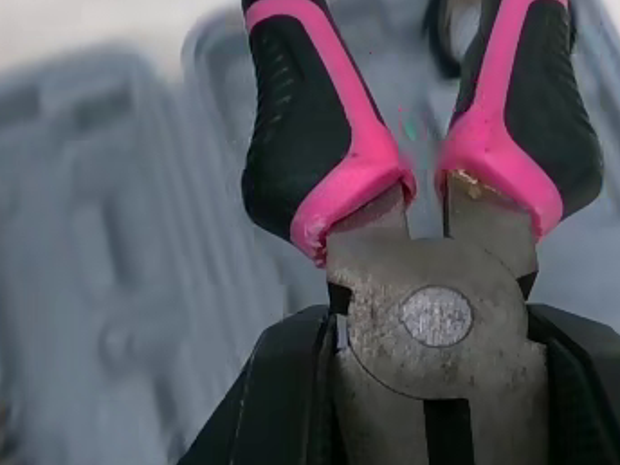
1. Calculate the distance from point (528, 51) to point (274, 8). In inches, please. Leave out the unit.
1.4
2. Calculate the distance from point (415, 433) to point (510, 240). In inches, please. Leave out the unit.
1.0
3. Calculate the distance from point (69, 305) to point (467, 101). In inches, please. Leave out the unit.
5.5
4. Estimate how far from the lens point (274, 8) is. In inches, please. Leave out the unit.
4.0
5. How far away does point (510, 240) sit from the point where this was shot? In inches, please. Leave out the unit.
3.3
6. Report the depth value at point (200, 206). In inches, please. Leave out the unit.
7.5
7. Is point (69, 305) less than 10 inches away from where the picture was taken? True or false?
True
8. How far from the camera would you say point (467, 101) is? In inches, please. Leave out the unit.
3.6
